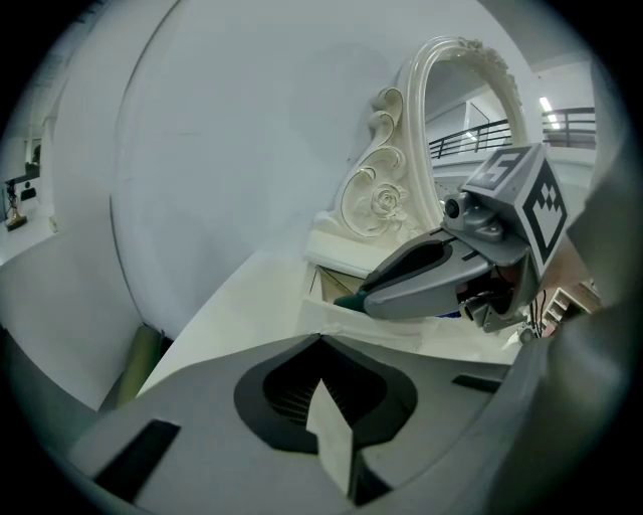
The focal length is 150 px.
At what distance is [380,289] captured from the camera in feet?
0.39

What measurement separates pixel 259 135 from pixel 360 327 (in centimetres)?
37.3

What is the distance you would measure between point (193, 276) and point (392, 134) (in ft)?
2.03

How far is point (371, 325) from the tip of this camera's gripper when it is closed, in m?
0.04

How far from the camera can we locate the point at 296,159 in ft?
0.90

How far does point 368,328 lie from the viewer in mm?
129

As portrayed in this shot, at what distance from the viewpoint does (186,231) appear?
33.1 centimetres

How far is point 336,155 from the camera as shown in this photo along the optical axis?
0.888 feet

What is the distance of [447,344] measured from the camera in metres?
0.21

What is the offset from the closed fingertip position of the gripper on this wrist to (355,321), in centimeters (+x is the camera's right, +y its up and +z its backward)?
(2.4, -0.5, -1.9)

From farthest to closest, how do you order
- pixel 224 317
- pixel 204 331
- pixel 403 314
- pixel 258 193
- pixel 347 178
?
pixel 258 193, pixel 347 178, pixel 224 317, pixel 204 331, pixel 403 314

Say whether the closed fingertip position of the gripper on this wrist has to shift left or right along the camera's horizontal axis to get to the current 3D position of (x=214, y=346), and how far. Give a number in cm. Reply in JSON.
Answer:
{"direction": "left", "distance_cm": 11.9}

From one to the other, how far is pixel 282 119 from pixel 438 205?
0.37m

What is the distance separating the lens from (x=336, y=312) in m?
0.13

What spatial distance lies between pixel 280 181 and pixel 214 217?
0.613 feet

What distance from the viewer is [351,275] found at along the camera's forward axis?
0.673 feet

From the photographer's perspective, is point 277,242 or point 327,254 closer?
point 327,254

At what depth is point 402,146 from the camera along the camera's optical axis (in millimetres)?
227

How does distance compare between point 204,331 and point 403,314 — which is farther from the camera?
point 204,331

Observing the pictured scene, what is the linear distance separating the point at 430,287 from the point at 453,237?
2.56 inches

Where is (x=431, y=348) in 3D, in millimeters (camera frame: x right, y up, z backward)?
(186, -154, -197)

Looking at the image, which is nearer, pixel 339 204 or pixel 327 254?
pixel 327 254

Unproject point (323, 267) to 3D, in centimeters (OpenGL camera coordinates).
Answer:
(0.4, -1.4, -20.8)

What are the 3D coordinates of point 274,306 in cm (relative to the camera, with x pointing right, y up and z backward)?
(-6.6, -7.3, -21.1)

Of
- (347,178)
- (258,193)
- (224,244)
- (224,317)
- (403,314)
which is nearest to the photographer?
(403,314)

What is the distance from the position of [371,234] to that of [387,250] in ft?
0.18

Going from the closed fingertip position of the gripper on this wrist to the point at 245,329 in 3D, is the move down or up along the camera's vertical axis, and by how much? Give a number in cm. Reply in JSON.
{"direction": "down", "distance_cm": 3.4}
